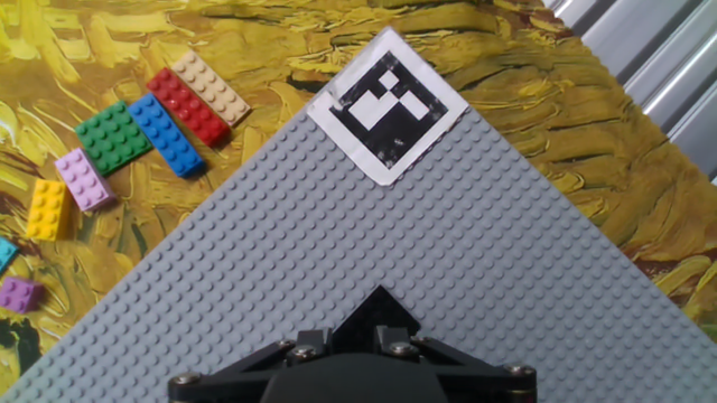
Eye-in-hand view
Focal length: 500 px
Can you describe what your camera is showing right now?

I'm looking down at a grey studded baseplate with a black-and-white marker on its corner, with colourful toy bricks lying beside it on a yellow, paint-textured surface.

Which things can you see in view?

I can see toy bricks in several colours, a grey studded plate, a black-and-white square marker, a yellow patterned surface, ridged silvery metal in a corner and part of my black gripper.

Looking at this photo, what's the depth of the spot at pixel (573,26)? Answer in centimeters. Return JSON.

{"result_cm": 30.9}

